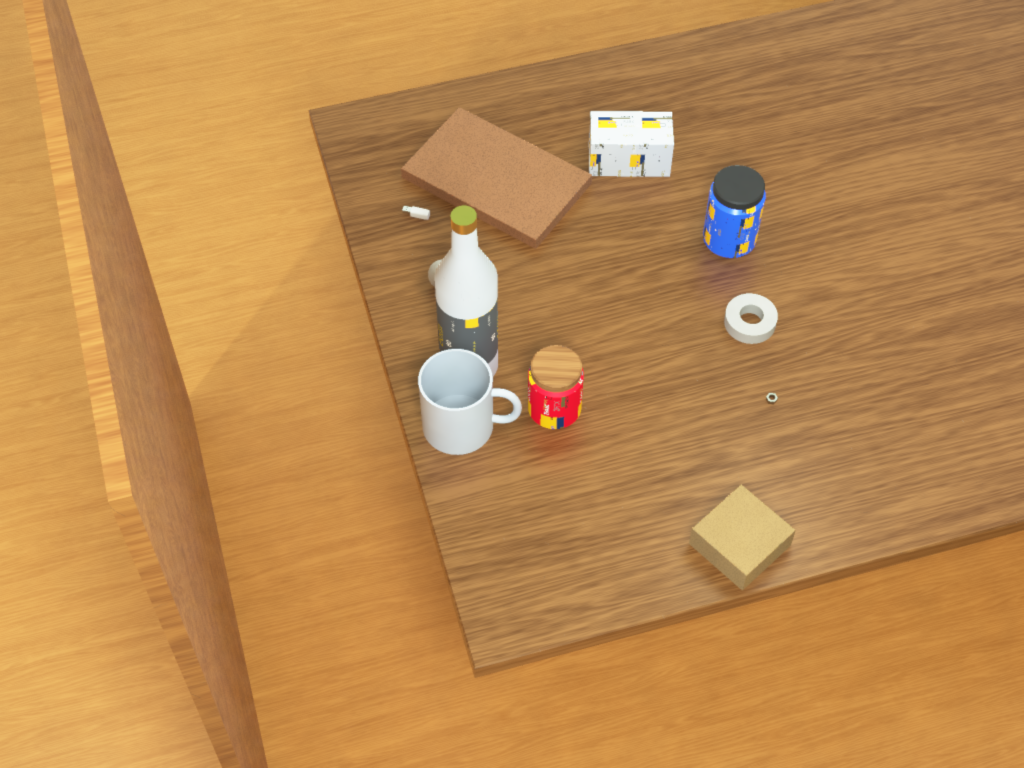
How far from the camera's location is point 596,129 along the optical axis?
87.34 inches

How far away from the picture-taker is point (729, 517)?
1.912m

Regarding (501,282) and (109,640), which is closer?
(501,282)

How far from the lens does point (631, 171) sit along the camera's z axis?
2.251 meters

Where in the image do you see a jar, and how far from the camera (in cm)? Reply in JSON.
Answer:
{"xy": [734, 211], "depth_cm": 209.7}

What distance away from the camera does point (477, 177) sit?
223.2 cm

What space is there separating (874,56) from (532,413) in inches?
32.62

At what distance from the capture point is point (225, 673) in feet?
6.561

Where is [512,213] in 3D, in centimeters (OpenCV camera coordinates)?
(0.1, -23.5, 219.6)

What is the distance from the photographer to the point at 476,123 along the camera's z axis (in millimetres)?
2288

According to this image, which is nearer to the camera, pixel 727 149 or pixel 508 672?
pixel 727 149

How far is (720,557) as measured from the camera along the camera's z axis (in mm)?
1893

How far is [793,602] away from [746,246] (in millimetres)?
753

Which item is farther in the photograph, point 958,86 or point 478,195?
point 958,86

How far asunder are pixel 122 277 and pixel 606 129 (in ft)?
2.378

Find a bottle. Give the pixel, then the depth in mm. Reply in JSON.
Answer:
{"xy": [467, 293], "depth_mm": 1902}

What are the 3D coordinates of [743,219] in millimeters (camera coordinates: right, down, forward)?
(306, -217, 2105)

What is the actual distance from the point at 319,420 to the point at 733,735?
0.910 metres

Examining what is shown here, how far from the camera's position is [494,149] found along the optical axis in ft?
7.418
